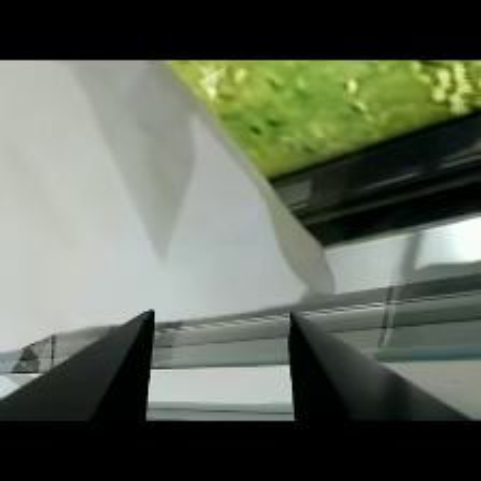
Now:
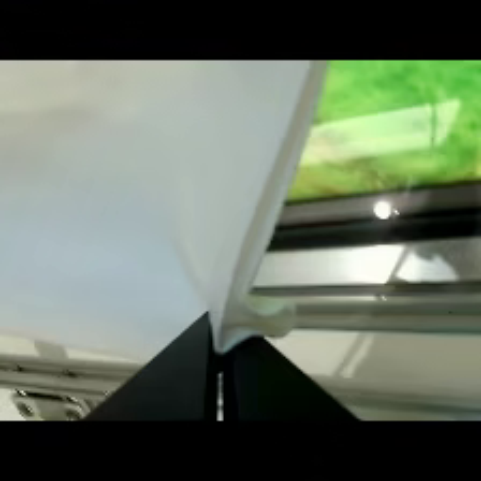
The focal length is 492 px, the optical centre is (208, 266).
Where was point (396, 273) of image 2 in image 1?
[413, 266]
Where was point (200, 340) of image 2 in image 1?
on the gripper
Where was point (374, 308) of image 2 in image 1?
[395, 312]
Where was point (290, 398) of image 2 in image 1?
on the gripper
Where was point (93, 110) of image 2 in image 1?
out of view
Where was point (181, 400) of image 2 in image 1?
on the gripper
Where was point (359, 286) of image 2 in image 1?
[362, 288]
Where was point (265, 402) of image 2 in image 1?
on the gripper
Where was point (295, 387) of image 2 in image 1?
on the gripper
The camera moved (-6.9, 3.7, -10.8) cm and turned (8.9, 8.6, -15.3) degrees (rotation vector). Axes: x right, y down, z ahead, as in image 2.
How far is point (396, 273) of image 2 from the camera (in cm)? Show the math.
Match in image 1: (413, 266)
Lens distortion: small
Corrected for the turn = (413, 266) rotated by (-8.9, -8.6, 15.3) degrees = (318, 384)
Disparity in y = 384 - 273 = 111 px
Pixels from centre = 384 - 266 = 118 px
Depth = (focal length · move down - pixels from centre · move ahead) / disparity = (492 · 3.7 - 118 · (-10.8)) / 111 = (1820.4 - (-1274.4)) / 111 = 3094.8 / 111 = 27.9 cm
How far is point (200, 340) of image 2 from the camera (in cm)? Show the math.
Match in image 1: it moves with the camera, so can't triangulate
Estimated depth ≈ 13.7 cm
